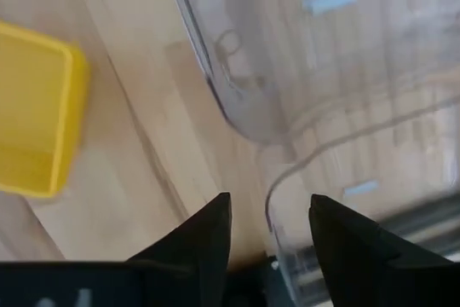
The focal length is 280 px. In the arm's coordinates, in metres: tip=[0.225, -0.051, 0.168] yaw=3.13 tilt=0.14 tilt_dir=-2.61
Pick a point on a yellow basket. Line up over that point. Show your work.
Yellow basket: at (32, 68)
Going straight down, the gripper lands at: (236, 121)
Offset right in the picture ≈ -0.178 m
Offset up in the picture ≈ 0.052 m
Picture right, in the arm's axes = (cos(yaw), sin(yaw)) = (cos(3.13), sin(3.13)) = (-1.000, 0.012)
Picture up, in the arm's axes = (-sin(yaw), cos(yaw)) = (-0.012, -1.000)
Move = offset right × picture right + offset up × picture up = -0.178 × (-1.000, 0.012) + 0.052 × (-0.012, -1.000) = (0.177, -0.054) m
Target = tip + move = (0.225, -0.051) + (0.177, -0.054) = (0.402, -0.105) m
Distance to move = √(0.177² + (-0.054)²) = 0.185 m
Already lined up (within 0.02 m)? 0.185 ≥ 0.02, so no
